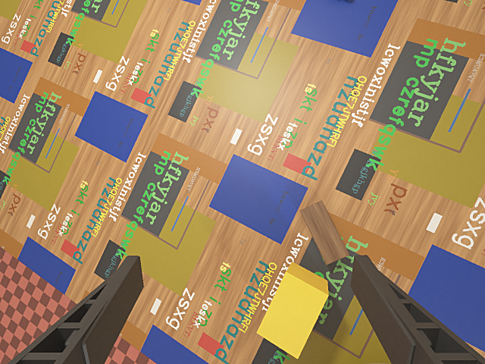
What's the camera's distance to the block located at (x=324, y=233) (millimetres)?
Approximately 235 millimeters
I need to know if point (x=116, y=236) is closer than 550 millimeters to the camera.
Yes
Could you tell me how far apart the block located at (x=324, y=233) and point (x=116, y=236) really are (millimetres)?
Approximately 204 millimeters
Point (x=313, y=116) or point (x=109, y=304): which one is nearer the camera?
Point (x=109, y=304)
How far does point (x=222, y=252) lie from the point of view of this shot (millimetres)?
Approximately 268 millimeters
what depth is point (x=363, y=6) at
Answer in millimetres.
Approximately 259 millimeters
